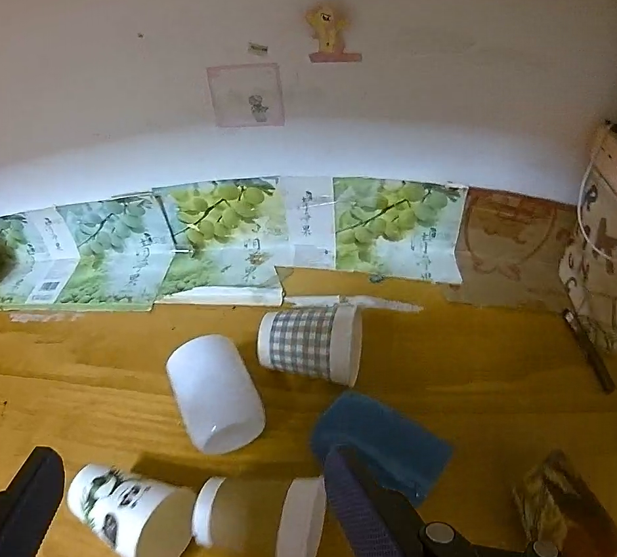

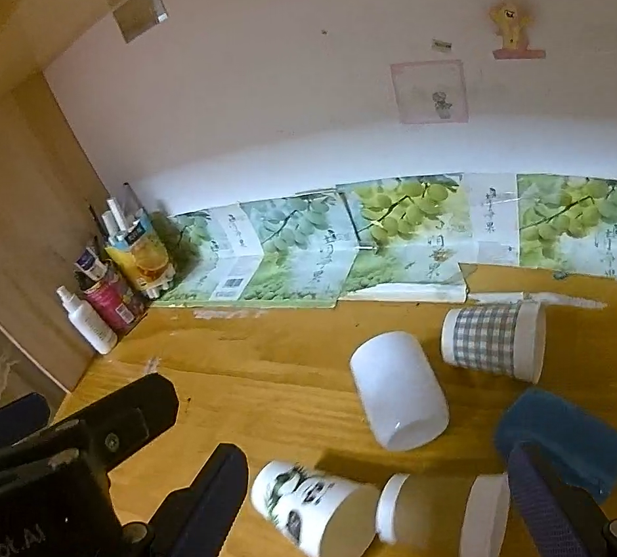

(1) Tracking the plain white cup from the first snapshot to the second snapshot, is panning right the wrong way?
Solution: no
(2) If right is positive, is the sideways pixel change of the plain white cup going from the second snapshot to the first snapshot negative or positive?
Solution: negative
